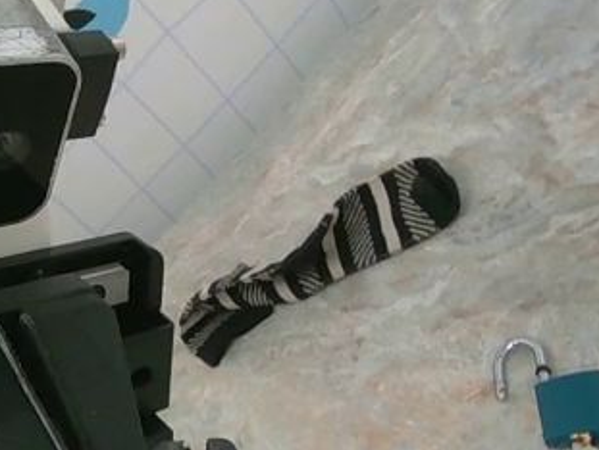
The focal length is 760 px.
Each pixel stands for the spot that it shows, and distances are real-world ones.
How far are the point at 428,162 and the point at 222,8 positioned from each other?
33.0 centimetres

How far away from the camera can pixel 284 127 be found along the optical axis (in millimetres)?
778

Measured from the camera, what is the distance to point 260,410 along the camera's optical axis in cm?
54.9

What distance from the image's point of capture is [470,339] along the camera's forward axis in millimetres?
493

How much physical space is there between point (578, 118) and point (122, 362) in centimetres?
48.6

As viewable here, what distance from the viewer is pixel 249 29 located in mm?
826

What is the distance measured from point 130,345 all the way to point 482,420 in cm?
31.9

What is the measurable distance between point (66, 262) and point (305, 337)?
405 millimetres

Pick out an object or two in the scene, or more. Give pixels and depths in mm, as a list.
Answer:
- blue padlock [574, 404]: 418 mm
- striped sock [328, 260]: 596 mm

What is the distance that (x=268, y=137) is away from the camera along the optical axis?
781mm

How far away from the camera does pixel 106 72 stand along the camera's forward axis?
0.470 ft

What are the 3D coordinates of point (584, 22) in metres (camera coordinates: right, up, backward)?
(0.221, 0.160, -0.628)

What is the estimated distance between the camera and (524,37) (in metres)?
0.656

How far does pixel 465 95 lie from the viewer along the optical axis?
650 millimetres

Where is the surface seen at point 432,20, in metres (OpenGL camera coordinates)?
(0.126, 0.198, -0.750)

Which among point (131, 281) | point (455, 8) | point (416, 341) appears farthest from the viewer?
point (455, 8)

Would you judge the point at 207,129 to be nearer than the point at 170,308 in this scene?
No

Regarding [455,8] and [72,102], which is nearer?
[72,102]
